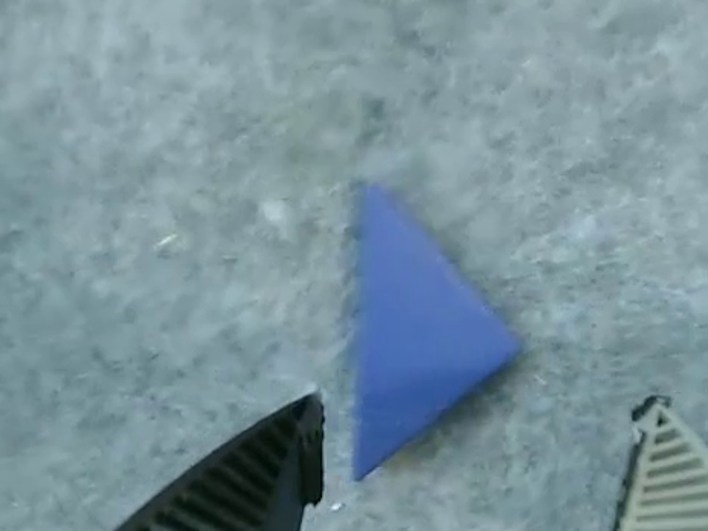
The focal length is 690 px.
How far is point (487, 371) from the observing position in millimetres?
140

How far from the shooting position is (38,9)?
0.143 m

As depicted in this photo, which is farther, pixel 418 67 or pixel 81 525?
pixel 81 525

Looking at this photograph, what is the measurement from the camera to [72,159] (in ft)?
0.504

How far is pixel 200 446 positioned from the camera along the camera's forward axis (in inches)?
6.83

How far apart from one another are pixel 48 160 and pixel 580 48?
0.372 ft

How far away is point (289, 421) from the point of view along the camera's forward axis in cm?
11.4

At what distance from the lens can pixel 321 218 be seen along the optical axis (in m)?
0.146

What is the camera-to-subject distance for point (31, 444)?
0.185m

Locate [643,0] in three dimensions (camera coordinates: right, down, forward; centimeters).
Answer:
(5.0, -4.5, 12.0)

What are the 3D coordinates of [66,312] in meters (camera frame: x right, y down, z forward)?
(-0.070, 0.011, 0.168)

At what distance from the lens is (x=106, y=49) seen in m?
0.144

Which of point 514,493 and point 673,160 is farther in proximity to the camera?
point 514,493

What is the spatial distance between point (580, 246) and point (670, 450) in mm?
47

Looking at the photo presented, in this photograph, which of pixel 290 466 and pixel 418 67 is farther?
pixel 418 67

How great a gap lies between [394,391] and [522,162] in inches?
2.11

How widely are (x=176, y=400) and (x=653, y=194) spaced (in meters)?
0.118

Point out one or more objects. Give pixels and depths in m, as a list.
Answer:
- dark blue triangle [417,333]: 0.142 m
